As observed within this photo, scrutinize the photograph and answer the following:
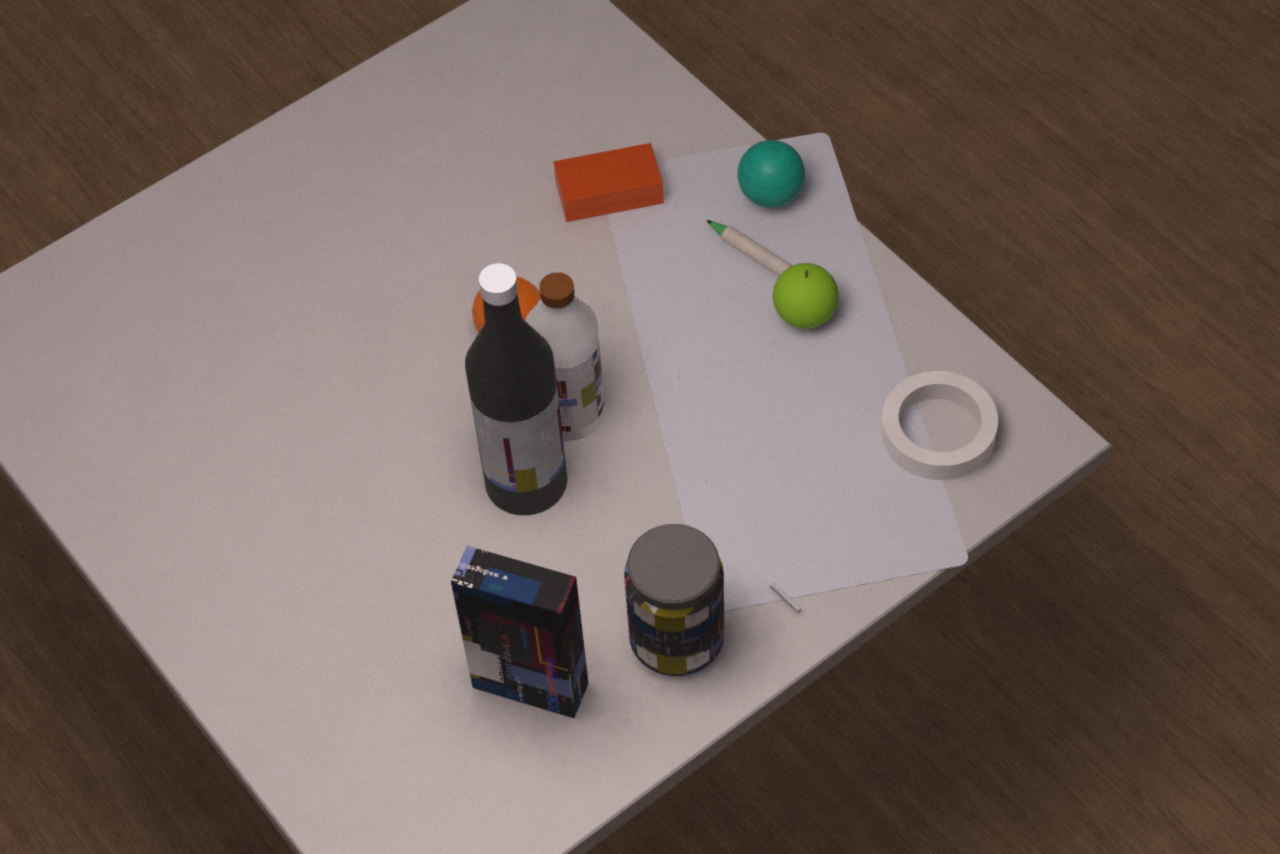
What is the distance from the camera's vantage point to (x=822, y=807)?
254.5 cm

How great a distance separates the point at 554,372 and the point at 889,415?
33.6 centimetres

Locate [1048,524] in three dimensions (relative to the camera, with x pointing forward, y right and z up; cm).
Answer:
(274.3, 49.3, -11.8)

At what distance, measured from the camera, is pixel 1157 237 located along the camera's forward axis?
2985 millimetres

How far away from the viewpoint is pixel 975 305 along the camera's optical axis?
2.933 metres

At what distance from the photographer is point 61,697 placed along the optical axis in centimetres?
265.8

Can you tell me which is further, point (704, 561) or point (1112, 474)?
point (1112, 474)

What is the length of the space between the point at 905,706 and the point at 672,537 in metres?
0.803

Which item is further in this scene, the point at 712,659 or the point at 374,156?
the point at 374,156

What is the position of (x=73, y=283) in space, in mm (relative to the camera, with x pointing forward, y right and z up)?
(2235, -557, 141)

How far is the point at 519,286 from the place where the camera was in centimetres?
213.3

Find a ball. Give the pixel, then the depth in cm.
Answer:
(771, 173), 220.5 cm

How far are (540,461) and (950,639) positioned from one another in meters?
0.828

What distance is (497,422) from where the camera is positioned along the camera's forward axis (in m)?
1.944

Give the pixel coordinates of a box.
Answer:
(608, 182)

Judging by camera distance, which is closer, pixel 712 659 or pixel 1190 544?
pixel 712 659

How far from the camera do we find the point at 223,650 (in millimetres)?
1996

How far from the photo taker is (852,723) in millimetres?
2602

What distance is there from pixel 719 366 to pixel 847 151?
1.012 metres
